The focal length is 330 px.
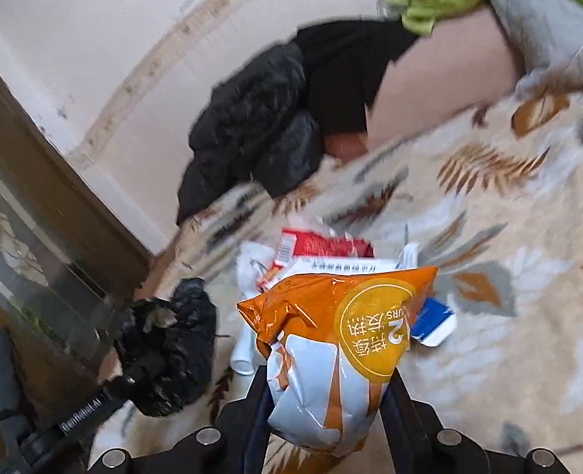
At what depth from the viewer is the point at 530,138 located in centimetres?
33.3

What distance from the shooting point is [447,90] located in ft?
1.79

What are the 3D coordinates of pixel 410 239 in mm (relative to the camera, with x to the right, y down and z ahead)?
(125, 0, 325)

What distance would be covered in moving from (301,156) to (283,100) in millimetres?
131

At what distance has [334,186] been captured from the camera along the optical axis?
575 mm

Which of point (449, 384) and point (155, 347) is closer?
point (449, 384)

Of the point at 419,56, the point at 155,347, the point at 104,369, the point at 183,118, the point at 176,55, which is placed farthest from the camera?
the point at 183,118

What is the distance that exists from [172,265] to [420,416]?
76.6 centimetres

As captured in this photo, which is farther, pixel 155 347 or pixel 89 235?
pixel 89 235

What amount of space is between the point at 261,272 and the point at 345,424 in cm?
22.3

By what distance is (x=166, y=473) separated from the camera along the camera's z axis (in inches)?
2.33

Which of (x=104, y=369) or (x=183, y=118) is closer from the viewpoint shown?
(x=104, y=369)

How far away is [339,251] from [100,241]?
113.3cm

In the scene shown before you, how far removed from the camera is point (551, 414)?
11.7cm

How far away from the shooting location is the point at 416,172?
43.4 cm

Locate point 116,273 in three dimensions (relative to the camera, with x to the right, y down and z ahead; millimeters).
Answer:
(-676, 115, 1115)

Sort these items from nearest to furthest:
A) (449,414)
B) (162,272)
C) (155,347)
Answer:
(449,414) < (155,347) < (162,272)

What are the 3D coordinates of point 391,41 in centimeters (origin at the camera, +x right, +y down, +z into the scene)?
(19.4, -42.5, 57.5)

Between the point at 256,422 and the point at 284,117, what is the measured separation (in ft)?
2.10

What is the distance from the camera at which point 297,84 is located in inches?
25.15

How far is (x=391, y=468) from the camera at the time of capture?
15.5cm

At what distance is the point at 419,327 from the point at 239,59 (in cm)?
93.9

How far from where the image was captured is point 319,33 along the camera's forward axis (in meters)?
0.72
